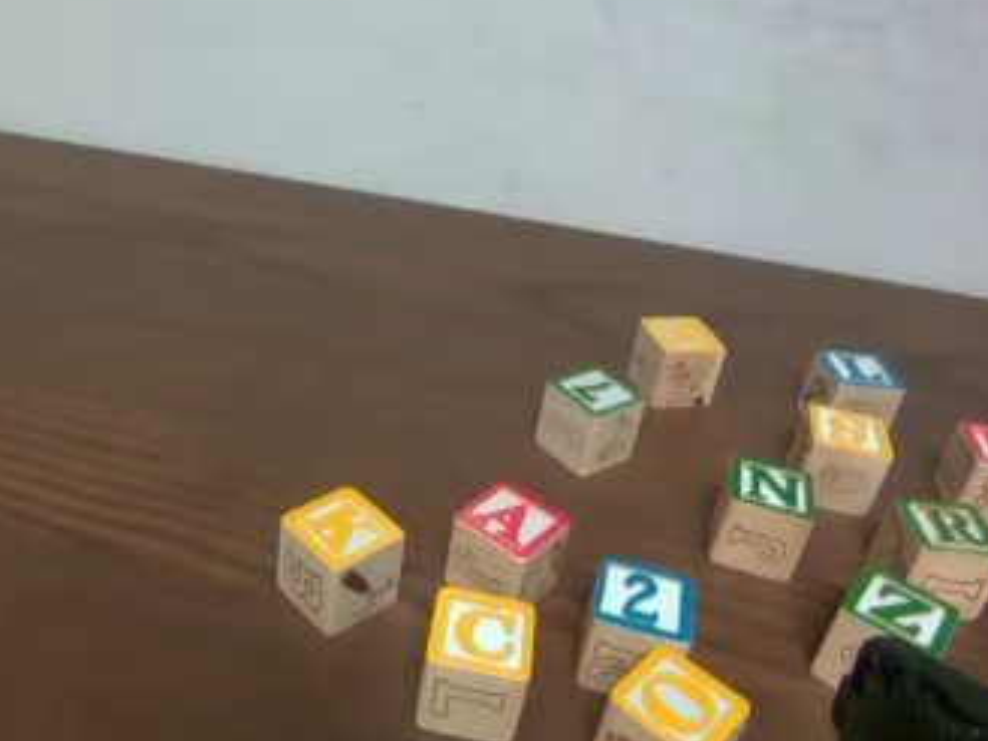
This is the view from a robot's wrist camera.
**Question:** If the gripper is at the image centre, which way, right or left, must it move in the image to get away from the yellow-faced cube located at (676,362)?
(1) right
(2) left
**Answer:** (2) left

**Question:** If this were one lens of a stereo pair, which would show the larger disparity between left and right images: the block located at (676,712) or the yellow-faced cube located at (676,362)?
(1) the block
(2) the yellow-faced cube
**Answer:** (1) the block

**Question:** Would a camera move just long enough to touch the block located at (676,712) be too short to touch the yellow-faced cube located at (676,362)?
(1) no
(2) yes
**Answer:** (2) yes

